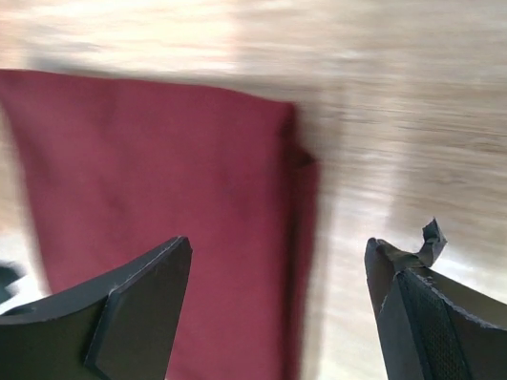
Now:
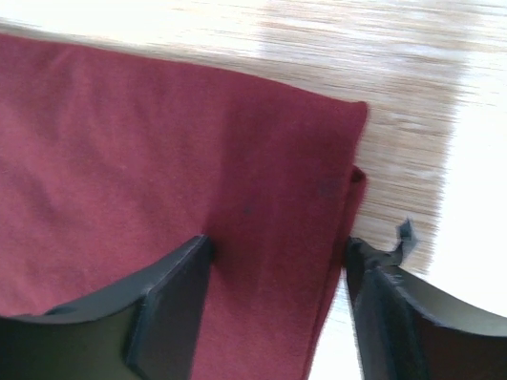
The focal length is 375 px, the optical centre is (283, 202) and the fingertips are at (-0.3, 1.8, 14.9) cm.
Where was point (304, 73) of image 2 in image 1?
[266, 82]
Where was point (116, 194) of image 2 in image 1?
[149, 184]
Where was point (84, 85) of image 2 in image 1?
[132, 108]
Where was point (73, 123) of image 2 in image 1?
[126, 136]
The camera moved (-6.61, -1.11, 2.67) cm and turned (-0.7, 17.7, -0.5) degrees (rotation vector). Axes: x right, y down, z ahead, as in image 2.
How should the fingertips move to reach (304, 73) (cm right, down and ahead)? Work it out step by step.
Same point in image 1: (266, 82)
Lens distortion: small
Corrected for the turn = (266, 82) rotated by (0.7, -17.7, 0.5) degrees = (145, 68)
Parallax in x = 145 - 304 = -159 px
Pixels from centre = 145 - 283 = -138 px
Depth = (focal length × move right - pixels from centre × move ahead) / parallax = (375 × (-6.61) - (-138) × 2.67) / (-159) = (-2478.75 - (-368.46)) / (-159) = -2110.29 / (-159) = 13.3 cm
Right of the camera = (x - centre x) × depth / focal length = (304 - 283) × 13.3 / 375 = 0.7 cm
Down from the camera = (y - centre y) × depth / focal length = (73 - 202) × 13.3 / 375 = -4.6 cm
Offset = (right, down, depth) - fingertips = (0.7, -4.6, 13.3) - (-0.3, 1.8, 14.9) = (1.0, -6.4, -1.6) cm
Between the fingers? no
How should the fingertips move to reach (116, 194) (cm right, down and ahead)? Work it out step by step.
Same point in image 1: (149, 184)
Lens distortion: small
Corrected for the turn = (149, 184) rotated by (0.7, -17.7, 0.5) degrees = (-3, 174)
Parallax in x = -3 - 116 = -119 px
Pixels from centre = -3 - 283 = -286 px
Depth = (focal length × move right - pixels from centre × move ahead) / parallax = (375 × (-6.61) - (-286) × 2.67) / (-119) = (-2478.75 - (-763.62)) / (-119) = -1715.13 / (-119) = 14.4 cm
Right of the camera = (x - centre x) × depth / focal length = (116 - 283) × 14.4 / 375 = -6.4 cm
Down from the camera = (y - centre y) × depth / focal length = (194 - 202) × 14.4 / 375 = -0.3 cm
Offset = (right, down, depth) - fingertips = (-6.4, -0.3, 14.4) - (-0.3, 1.8, 14.9) = (-6.1, -2.1, -0.5) cm
Between the fingers? no
